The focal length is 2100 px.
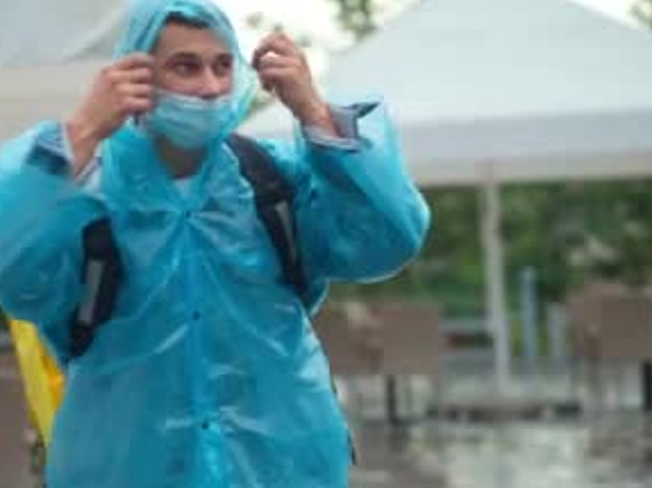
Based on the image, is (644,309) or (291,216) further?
(644,309)

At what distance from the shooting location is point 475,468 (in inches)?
503

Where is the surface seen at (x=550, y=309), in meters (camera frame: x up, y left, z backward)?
(-0.76, -2.58, -24.15)

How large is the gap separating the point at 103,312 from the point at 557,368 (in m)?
19.4

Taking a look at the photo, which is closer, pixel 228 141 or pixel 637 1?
pixel 228 141

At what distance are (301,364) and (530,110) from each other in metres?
9.81

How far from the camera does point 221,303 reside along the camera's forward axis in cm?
348

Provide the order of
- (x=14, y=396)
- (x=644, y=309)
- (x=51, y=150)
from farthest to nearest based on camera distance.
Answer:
(x=644, y=309) → (x=14, y=396) → (x=51, y=150)

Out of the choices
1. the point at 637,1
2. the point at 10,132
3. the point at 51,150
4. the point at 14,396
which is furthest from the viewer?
the point at 637,1

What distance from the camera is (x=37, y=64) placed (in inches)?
263

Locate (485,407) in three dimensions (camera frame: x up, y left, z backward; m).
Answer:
(-1.26, -1.22, -16.19)

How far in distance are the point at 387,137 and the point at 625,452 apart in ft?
32.9

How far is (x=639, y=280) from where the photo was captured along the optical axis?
87.0 ft

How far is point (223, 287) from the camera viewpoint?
3492 mm

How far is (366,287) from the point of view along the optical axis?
27981mm

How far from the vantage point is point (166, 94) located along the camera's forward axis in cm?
342

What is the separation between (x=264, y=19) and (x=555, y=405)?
1318 centimetres

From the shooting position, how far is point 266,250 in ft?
11.6

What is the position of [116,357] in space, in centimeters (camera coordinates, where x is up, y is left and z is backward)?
(-19, 35, -350)

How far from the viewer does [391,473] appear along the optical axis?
12.8 metres

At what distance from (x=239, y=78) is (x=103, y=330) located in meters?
0.48

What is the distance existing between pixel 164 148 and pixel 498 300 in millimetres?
12569

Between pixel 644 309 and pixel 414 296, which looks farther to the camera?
pixel 414 296
